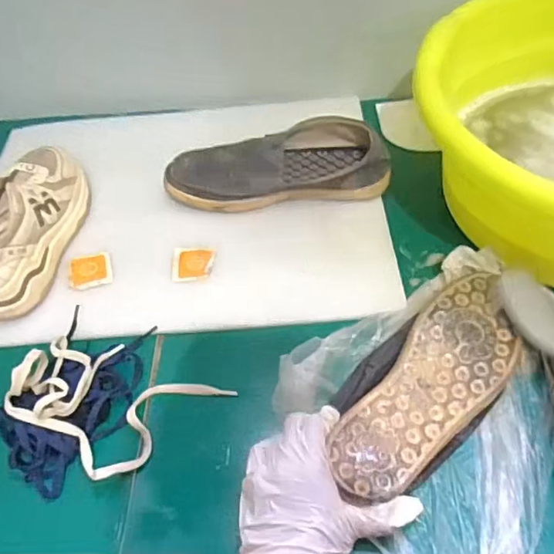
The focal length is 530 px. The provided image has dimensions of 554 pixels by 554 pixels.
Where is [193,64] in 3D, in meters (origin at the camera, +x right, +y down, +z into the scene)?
(-0.127, -0.321, 0.795)

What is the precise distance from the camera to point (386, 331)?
522 mm

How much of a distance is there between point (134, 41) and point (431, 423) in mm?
662

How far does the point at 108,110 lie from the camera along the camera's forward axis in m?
0.823

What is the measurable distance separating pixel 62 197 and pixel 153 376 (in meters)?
0.254

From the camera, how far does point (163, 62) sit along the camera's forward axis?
2.585 ft

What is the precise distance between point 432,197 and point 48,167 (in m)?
0.471

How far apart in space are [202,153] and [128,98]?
0.848 feet

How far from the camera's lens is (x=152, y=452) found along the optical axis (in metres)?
0.480

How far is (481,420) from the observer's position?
476 mm

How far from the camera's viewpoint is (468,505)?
0.435m

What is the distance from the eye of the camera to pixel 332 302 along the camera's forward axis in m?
0.573

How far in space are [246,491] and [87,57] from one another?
655mm

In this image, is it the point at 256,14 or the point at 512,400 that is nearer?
the point at 512,400

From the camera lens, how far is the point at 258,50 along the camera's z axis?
0.798 metres

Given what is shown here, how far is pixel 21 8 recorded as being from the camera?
0.748 m

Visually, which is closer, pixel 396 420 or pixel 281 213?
pixel 396 420

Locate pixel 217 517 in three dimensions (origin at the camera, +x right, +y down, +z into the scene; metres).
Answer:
(-0.050, 0.203, 0.445)

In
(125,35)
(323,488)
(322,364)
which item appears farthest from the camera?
(125,35)

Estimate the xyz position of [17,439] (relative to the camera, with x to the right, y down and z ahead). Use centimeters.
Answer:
(-23.5, 14.7, 47.6)

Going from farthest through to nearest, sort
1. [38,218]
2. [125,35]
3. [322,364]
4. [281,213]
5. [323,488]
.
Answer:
1. [125,35]
2. [281,213]
3. [38,218]
4. [322,364]
5. [323,488]

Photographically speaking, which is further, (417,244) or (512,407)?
(417,244)
